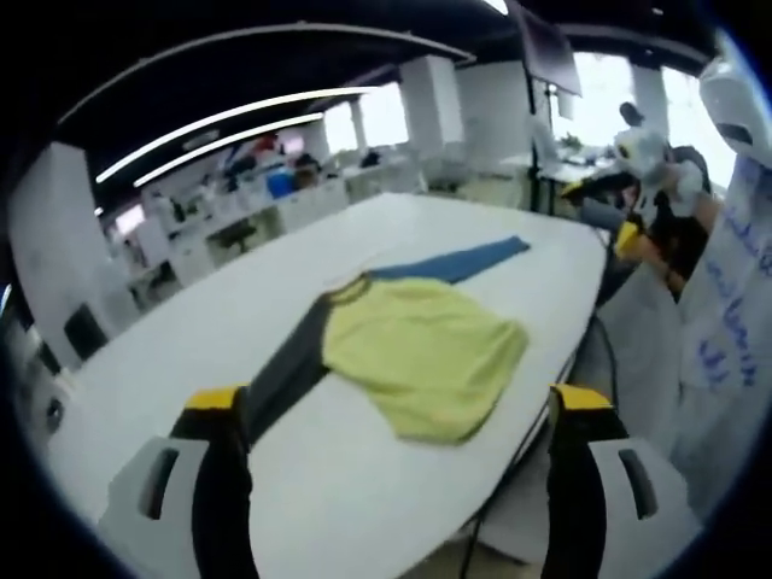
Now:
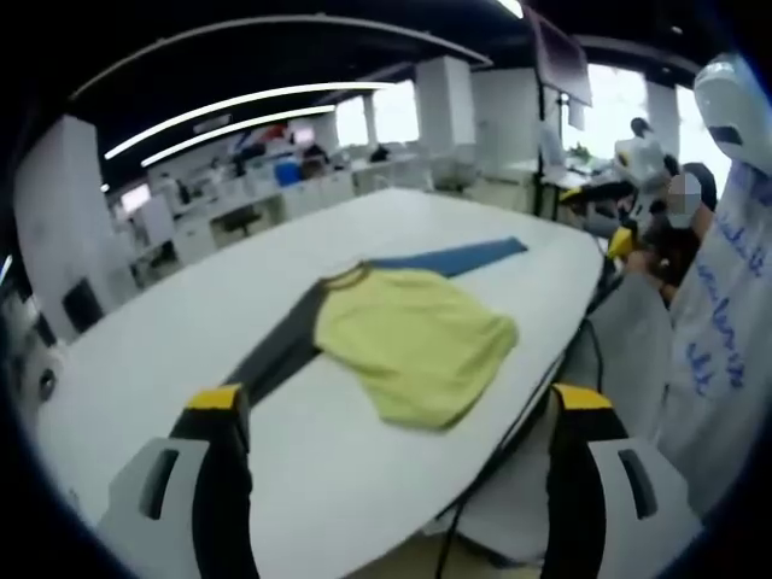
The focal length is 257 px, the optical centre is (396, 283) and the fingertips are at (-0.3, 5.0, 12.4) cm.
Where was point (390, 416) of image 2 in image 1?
[405, 433]
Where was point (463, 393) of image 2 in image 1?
[478, 404]
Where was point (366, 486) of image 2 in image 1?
[385, 506]
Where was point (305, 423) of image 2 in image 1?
[319, 445]
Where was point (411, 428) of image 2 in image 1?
[427, 444]
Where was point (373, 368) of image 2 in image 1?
[384, 385]
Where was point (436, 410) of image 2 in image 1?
[451, 424]
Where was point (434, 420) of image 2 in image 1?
[450, 434]
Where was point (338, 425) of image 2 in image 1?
[353, 445]
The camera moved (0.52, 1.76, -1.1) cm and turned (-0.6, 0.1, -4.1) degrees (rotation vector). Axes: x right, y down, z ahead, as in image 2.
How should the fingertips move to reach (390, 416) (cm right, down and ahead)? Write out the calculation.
Match in image 1: (405, 433)
Lens distortion: too large to triangulate
Estimated depth ~ 30.2 cm
Right of the camera ~ -0.7 cm
Down from the camera ~ 17.3 cm
From the fingertips = (right, down, depth) - fingertips = (-0.7, 17.3, 30.2) - (-0.3, 5.0, 12.4) = (-0.4, 12.3, 17.8) cm
If I closed now, would that point be between the fingertips? no
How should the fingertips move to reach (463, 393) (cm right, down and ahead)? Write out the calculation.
Match in image 1: (478, 404)
Lens distortion: too large to triangulate
Estimated depth ~ 32.1 cm
Right of the camera ~ 9.2 cm
Down from the camera ~ 15.1 cm
From the fingertips = (right, down, depth) - fingertips = (9.2, 15.1, 32.1) - (-0.3, 5.0, 12.4) = (9.5, 10.1, 19.7) cm
If I closed now, would that point be between the fingertips? no
